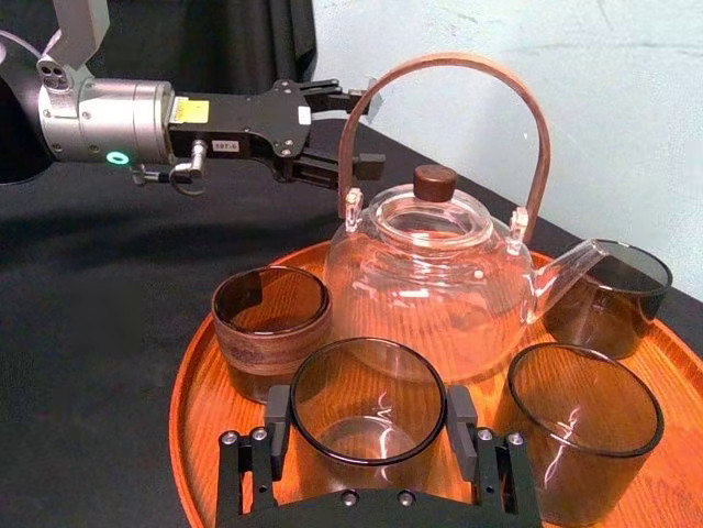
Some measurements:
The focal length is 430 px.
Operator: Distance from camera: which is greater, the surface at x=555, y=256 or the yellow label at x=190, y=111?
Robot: the surface at x=555, y=256
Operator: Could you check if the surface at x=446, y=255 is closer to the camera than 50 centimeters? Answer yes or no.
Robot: yes
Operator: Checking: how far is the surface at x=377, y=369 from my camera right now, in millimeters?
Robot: 202 millimeters
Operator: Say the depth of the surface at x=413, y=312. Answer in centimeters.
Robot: 25.5 centimeters
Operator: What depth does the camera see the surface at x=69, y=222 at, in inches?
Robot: 18.7 inches
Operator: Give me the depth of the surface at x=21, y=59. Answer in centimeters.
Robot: 28.0 centimeters
